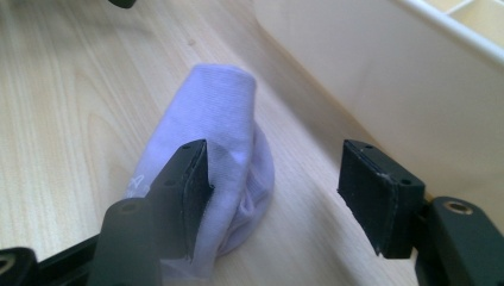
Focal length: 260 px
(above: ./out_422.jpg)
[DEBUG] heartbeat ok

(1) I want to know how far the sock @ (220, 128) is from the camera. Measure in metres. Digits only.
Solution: 0.093
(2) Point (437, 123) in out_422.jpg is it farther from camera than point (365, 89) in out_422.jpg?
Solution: no
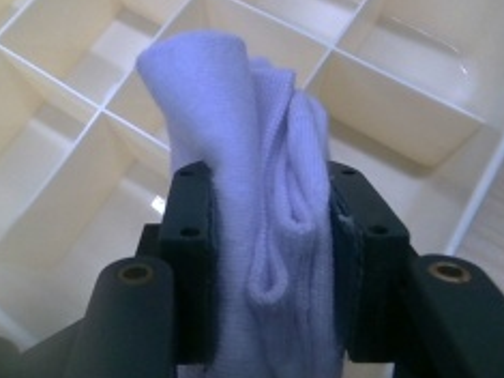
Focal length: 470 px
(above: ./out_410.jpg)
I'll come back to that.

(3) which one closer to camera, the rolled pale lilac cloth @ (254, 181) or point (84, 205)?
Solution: rolled pale lilac cloth @ (254, 181)
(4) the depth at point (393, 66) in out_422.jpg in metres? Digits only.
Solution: 0.096
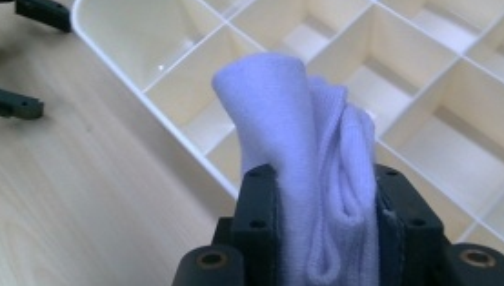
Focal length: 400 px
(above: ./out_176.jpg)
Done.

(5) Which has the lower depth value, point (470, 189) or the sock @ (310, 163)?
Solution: sock @ (310, 163)
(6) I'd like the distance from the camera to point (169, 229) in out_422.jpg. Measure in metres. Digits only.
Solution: 0.066
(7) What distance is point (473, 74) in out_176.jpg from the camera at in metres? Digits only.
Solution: 0.194
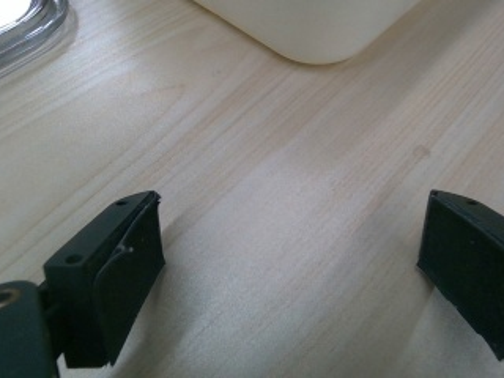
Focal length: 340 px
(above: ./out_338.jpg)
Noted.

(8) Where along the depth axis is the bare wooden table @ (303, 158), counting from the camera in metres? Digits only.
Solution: 0.119
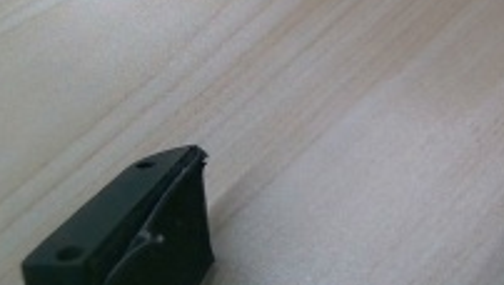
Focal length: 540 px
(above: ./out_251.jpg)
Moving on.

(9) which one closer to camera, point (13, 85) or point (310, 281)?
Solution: point (310, 281)
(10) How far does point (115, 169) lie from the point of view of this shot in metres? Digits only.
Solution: 0.118
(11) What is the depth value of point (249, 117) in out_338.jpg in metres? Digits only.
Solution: 0.128
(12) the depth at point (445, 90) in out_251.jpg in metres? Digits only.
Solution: 0.114
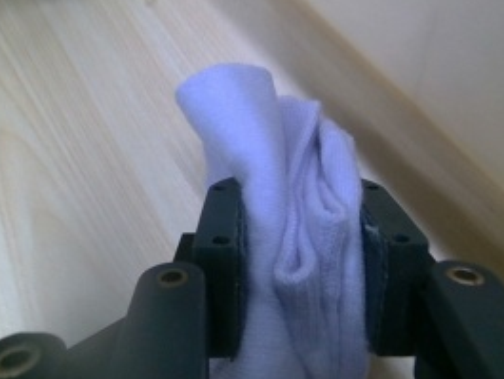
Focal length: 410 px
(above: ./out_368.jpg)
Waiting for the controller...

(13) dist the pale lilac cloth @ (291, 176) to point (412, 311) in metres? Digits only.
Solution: 0.038
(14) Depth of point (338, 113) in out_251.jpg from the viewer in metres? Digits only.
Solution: 0.115
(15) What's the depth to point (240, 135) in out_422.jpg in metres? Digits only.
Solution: 0.092
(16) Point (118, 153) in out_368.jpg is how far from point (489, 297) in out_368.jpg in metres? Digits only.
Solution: 0.128
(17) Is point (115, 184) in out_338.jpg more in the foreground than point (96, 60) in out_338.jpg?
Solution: yes
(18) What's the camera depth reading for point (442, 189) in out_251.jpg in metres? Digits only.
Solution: 0.103
